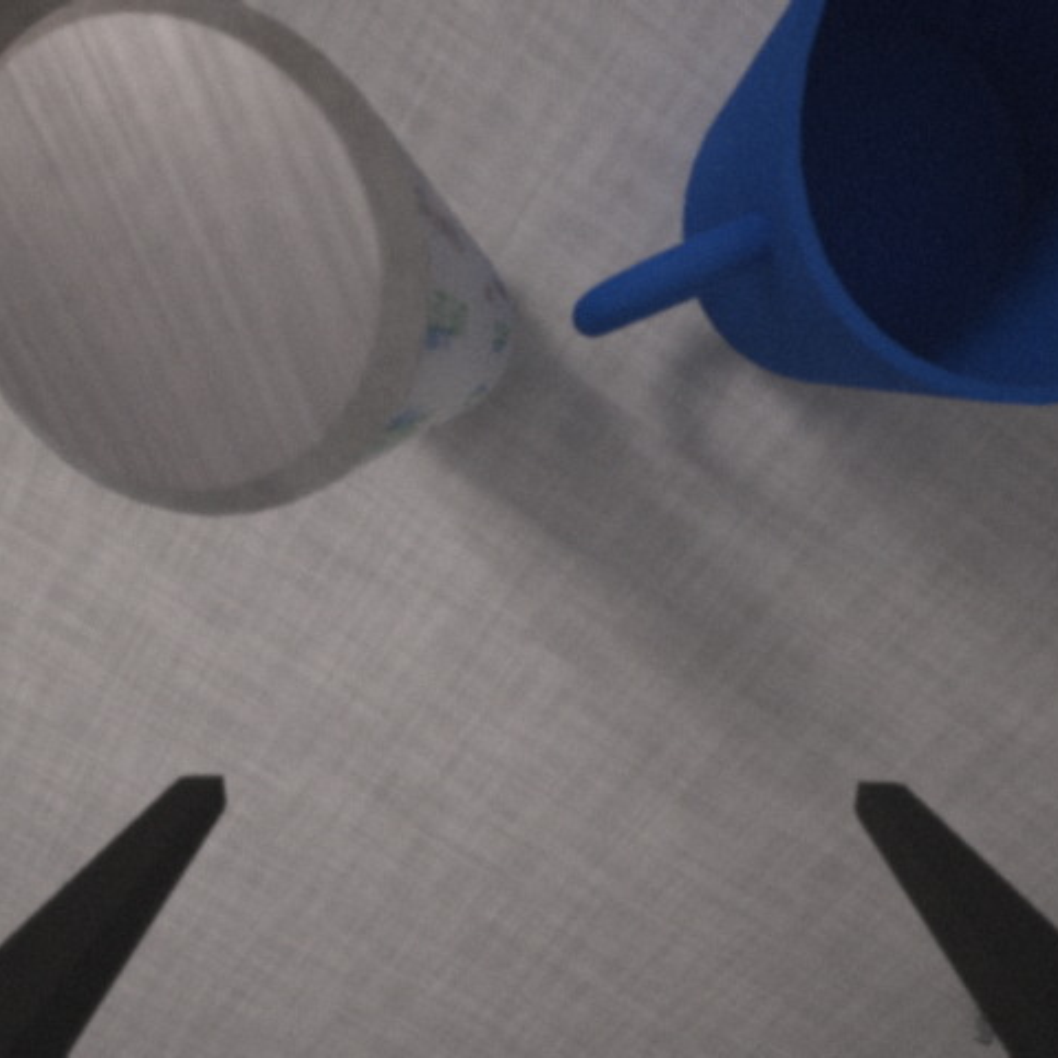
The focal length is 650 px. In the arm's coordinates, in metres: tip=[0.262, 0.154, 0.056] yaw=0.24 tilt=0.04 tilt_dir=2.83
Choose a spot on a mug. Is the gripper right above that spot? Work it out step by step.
Mug: at (962, 199)
Going straight down, the gripper lands at: (551, 545)
Gap right in the image ≈ 0.110 m
Gap up in the image ≈ 0.100 m
Image right, in the arm's axes = (cos(yaw), sin(yaw)) = (cos(0.24), sin(0.24)) = (0.971, 0.238)
Image up, in the arm's axes = (-sin(yaw), cos(yaw)) = (-0.238, 0.971)
Move = gap right × image right + gap up × image up = 0.110 × (0.971, 0.238) + 0.100 × (-0.238, 0.971) = (0.083, 0.123) m
Goal = tip + move = (0.262, 0.154) + (0.083, 0.123) = (0.345, 0.277) m
Distance to move = √(0.083² + 0.123²) = 0.148 m
Lined up (within 0.02 m)? 0.148 ≥ 0.02, so no
